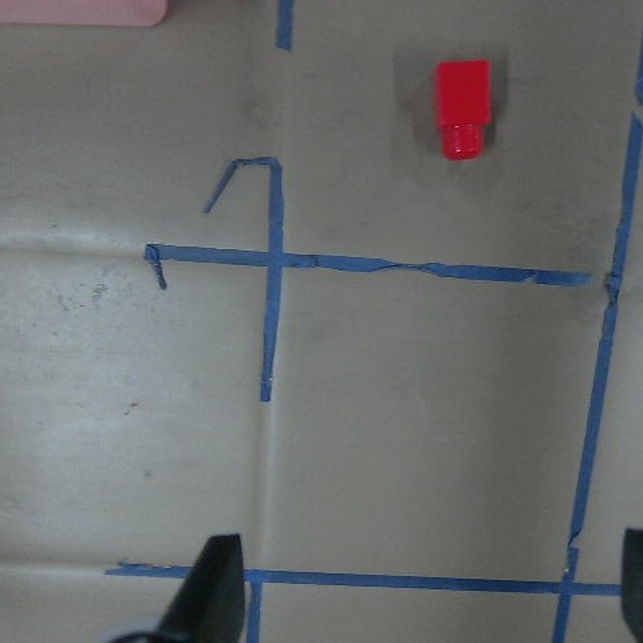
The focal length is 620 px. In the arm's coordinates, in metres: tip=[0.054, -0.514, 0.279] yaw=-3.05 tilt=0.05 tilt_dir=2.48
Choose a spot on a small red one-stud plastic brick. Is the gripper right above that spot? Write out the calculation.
Small red one-stud plastic brick: pixel (462, 79)
Going straight down, the gripper lands at: (386, 352)
Gap right in the image: about 0.048 m
Gap up in the image: about 0.176 m
Image right, in the arm's axes = (cos(yaw), sin(yaw)) = (cos(-3.05), sin(-3.05)) = (-0.996, -0.091)
Image up, in the arm's axes = (-sin(yaw), cos(yaw)) = (0.091, -0.996)
Move = gap right * image right + gap up * image up = 0.048 * (-0.996, -0.091) + 0.176 * (0.091, -0.996) = (-0.032, -0.180) m
Goal = tip + move = (0.054, -0.514) + (-0.032, -0.180) = (0.022, -0.694) m
Distance to move = sqrt((-0.032)^2 + (-0.180)^2) = 0.183 m
Lined up (within 0.02 m)? 0.183 >= 0.02, so no
